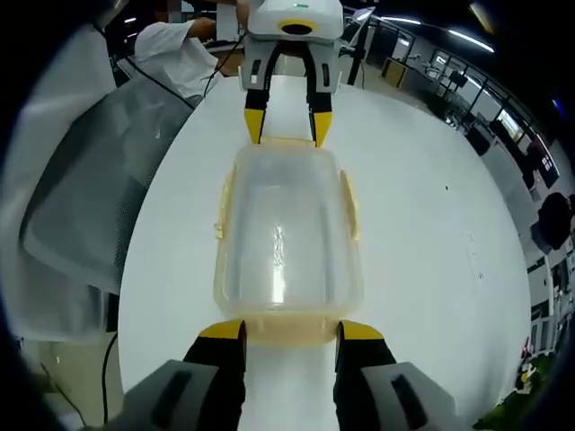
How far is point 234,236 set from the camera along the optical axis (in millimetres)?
197

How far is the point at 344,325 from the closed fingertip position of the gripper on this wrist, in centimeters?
3.8

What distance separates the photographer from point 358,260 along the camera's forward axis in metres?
0.214

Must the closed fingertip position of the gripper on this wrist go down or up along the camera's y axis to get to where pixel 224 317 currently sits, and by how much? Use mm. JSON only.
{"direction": "down", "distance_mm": 38}

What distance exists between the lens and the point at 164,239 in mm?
207

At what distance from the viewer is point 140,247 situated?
0.196 metres

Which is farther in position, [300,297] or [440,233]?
[440,233]

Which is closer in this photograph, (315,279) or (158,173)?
(315,279)

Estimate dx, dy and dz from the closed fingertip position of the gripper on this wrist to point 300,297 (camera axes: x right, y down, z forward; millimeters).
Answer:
(0, 11, 44)

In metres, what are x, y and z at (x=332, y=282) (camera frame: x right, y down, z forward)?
(0.045, 0.055, 0.181)

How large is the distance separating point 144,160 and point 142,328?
315 mm

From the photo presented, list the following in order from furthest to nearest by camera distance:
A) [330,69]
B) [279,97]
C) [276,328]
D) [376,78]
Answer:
1. [376,78]
2. [279,97]
3. [330,69]
4. [276,328]

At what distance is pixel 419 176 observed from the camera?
0.314m

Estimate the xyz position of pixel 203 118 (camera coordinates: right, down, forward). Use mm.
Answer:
(-187, -243, 335)

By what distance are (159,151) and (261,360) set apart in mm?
416

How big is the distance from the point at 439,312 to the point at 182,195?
0.414 metres

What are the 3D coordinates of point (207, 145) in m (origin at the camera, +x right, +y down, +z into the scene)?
(-0.143, -0.145, 0.290)

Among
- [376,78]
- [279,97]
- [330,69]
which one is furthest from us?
[376,78]

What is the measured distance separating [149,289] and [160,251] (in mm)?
51

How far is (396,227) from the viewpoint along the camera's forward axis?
0.248m

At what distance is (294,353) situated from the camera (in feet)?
0.544

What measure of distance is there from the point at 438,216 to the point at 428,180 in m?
0.091

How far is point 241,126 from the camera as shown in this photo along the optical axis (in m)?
0.323

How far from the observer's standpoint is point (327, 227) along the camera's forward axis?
0.699ft

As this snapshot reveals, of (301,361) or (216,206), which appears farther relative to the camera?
(216,206)

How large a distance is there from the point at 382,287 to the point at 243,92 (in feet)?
1.758

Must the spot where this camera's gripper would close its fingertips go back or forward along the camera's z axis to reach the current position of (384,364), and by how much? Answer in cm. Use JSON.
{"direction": "back", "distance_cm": 7.4}
